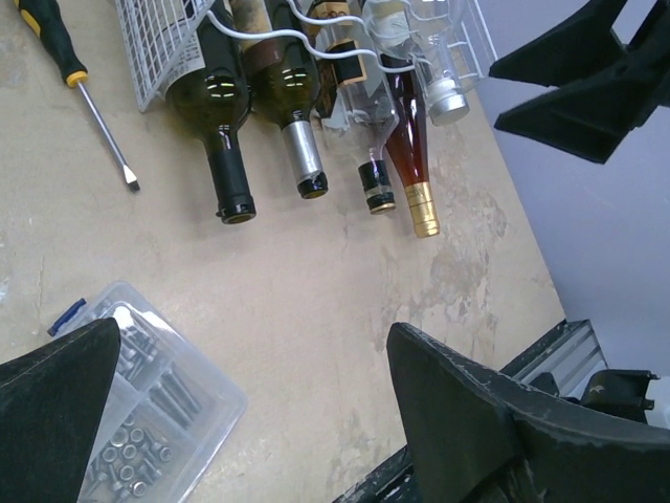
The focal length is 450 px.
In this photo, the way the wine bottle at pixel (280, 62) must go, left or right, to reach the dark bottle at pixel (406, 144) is right.
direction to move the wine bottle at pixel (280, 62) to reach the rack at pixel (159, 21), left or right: left
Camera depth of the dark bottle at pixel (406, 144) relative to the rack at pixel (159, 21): farther.
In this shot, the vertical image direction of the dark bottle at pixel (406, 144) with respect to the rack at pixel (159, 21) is down.
